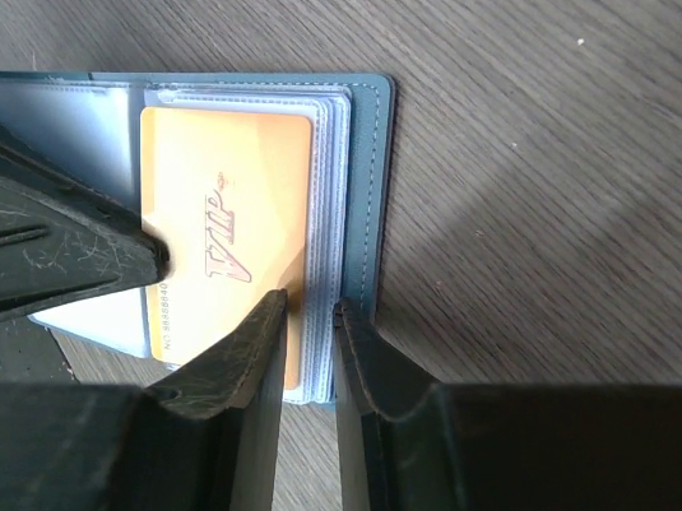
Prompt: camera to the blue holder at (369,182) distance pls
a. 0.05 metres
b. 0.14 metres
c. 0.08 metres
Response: b

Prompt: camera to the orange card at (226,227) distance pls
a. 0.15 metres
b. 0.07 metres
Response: a

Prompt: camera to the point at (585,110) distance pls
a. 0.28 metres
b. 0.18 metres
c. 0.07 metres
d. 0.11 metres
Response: d

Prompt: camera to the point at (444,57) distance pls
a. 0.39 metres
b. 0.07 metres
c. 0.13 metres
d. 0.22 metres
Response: c

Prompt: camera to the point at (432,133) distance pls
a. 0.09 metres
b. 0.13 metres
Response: b

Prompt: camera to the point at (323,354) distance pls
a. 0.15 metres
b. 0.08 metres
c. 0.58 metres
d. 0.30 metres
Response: a

